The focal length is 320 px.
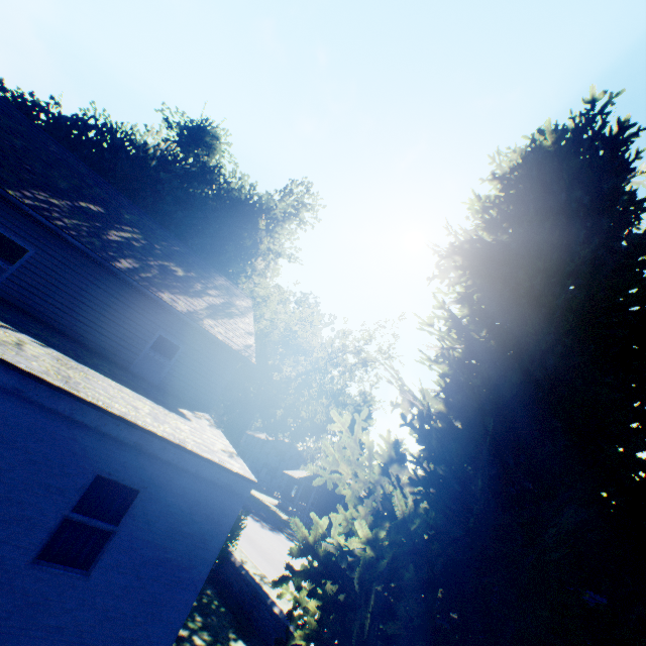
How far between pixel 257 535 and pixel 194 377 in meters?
15.2

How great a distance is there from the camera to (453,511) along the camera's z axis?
19.0 ft

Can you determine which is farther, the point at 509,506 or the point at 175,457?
the point at 175,457

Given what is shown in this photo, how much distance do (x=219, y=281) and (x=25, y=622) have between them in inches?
547

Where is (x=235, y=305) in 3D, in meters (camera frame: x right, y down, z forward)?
(-4.38, -0.89, 16.20)

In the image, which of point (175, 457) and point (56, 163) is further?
point (56, 163)

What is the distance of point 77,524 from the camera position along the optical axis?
19.0 feet

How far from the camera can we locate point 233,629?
859 centimetres

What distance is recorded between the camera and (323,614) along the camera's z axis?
5.92 meters

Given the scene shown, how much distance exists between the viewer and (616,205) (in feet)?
23.1

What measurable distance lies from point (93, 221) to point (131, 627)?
456 inches

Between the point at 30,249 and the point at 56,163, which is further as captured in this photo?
the point at 56,163

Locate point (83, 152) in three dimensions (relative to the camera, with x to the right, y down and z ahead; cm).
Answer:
(-1679, -1191, 2262)

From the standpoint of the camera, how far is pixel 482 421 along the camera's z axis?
214 inches

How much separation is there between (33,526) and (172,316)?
7.22 metres

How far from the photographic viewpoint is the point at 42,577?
17.0 feet

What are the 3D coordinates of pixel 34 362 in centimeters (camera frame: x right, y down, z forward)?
(-512, 71, 574)

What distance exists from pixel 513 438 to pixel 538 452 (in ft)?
1.79

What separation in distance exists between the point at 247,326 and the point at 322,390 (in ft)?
23.3

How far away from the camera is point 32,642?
505cm

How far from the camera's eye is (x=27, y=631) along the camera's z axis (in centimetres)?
502

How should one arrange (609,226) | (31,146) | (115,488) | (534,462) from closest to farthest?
1. (534,462)
2. (115,488)
3. (609,226)
4. (31,146)

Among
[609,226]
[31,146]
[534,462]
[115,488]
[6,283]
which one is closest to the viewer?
[534,462]
